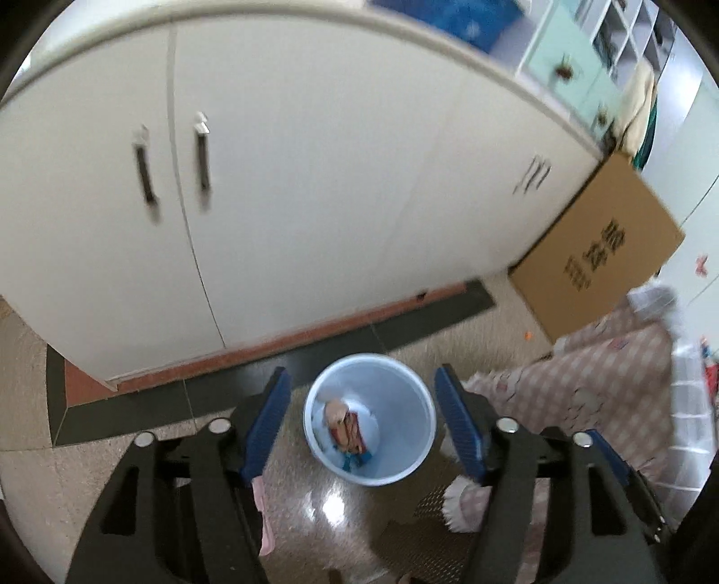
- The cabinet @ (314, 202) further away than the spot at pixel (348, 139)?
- Yes.
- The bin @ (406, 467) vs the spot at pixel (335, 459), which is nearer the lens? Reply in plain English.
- The nearer one is the bin @ (406, 467).
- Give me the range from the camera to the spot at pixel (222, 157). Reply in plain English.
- The camera is 26.2 centimeters from the spot at pixel (222, 157).
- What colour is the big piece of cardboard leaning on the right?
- Brown
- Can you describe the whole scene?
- A gripper's two jaws reach in from the bottom of the view, with a round, pale container on a shiny floor between them. Behind it runs a row of white cabinets with a dark strip of flooring along their base. On the right are a checked cloth with a frilled edge and a large piece of cardboard with dark printed characters.
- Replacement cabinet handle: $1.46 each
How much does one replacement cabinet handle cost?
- $1.46
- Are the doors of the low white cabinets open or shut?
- Shut
